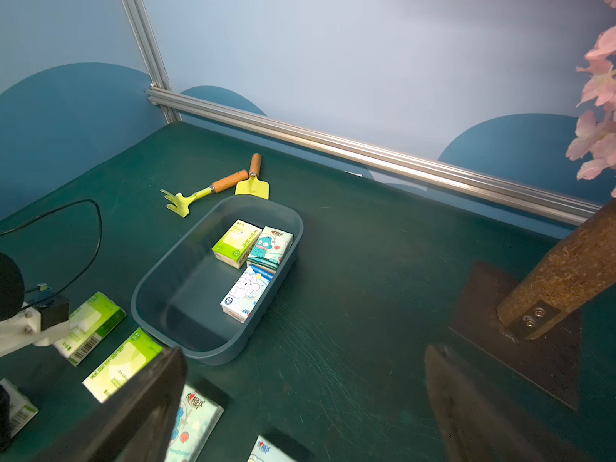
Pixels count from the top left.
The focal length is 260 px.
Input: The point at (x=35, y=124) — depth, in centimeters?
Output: The point at (x=35, y=124) sits about 51.9 centimeters away.
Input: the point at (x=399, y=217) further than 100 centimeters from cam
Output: No.
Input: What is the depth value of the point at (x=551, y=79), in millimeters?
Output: About 389 millimeters from the camera.
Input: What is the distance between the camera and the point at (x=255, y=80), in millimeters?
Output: Estimated at 612 millimeters.
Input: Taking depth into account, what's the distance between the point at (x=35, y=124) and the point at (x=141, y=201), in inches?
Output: 10.3 inches
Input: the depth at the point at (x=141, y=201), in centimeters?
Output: Somewhere near 55.6 centimeters.
